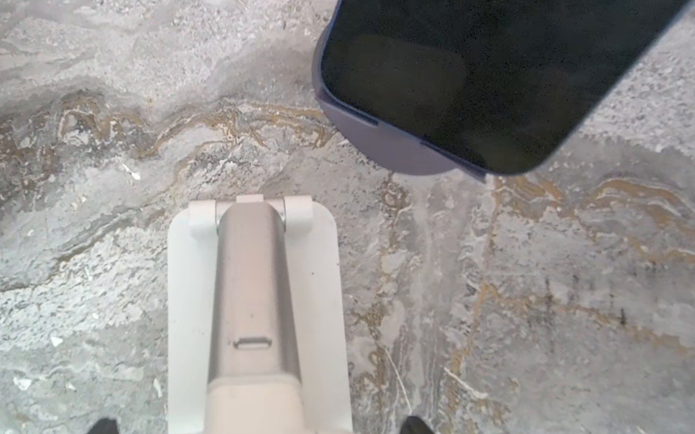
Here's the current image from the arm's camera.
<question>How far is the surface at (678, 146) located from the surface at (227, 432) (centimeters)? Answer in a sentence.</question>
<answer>The surface at (678, 146) and the surface at (227, 432) sit about 20.4 cm from each other.</answer>
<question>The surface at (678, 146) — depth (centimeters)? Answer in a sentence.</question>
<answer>The camera sees the surface at (678, 146) at a depth of 19.5 cm.</answer>
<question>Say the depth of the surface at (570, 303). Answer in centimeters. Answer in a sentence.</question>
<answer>In this image, the depth of the surface at (570, 303) is roughly 17.6 cm.</answer>
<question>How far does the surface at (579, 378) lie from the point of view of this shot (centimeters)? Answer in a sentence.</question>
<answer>From where the picture was taken, the surface at (579, 378) is about 17.1 cm away.</answer>
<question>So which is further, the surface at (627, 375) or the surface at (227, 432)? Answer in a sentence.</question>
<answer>Seen from the camera, of the surface at (627, 375) and the surface at (227, 432) the further one is the surface at (627, 375).</answer>
